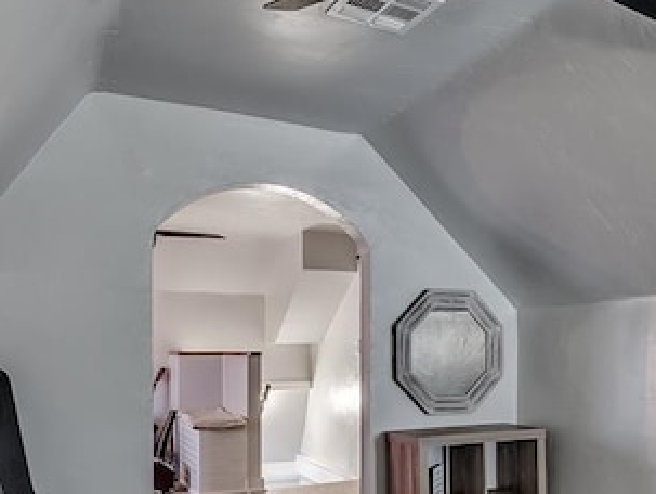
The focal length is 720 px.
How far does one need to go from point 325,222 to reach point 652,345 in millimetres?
3179

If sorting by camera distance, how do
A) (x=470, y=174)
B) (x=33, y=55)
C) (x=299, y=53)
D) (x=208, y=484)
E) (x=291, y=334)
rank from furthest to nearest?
1. (x=291, y=334)
2. (x=208, y=484)
3. (x=470, y=174)
4. (x=299, y=53)
5. (x=33, y=55)

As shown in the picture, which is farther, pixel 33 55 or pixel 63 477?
pixel 63 477

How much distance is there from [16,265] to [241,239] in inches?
124

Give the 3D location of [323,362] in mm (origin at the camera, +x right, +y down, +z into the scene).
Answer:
(-27, 1159, 7102)

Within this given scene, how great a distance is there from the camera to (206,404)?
22.2 ft

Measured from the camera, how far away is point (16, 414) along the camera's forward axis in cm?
304

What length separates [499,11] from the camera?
8.22 feet

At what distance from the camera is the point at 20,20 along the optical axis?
6.07 ft

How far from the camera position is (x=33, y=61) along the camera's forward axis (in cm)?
227

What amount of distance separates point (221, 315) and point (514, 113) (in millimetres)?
4588

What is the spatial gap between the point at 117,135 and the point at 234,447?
3226 millimetres

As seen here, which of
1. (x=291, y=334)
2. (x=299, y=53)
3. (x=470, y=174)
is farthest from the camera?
(x=291, y=334)

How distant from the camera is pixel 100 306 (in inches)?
134

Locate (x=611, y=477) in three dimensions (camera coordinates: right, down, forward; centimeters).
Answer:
(143, 116, 335)

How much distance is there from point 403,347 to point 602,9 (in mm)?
2039

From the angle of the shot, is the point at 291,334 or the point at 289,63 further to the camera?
the point at 291,334

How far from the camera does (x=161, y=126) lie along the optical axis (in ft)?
11.8

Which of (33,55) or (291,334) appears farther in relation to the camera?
(291,334)

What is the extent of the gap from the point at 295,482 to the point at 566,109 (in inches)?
201

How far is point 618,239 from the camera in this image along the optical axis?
10.1 feet

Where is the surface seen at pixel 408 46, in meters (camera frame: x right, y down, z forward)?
(0.32, -0.74, 2.84)

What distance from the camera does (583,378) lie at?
11.9 ft
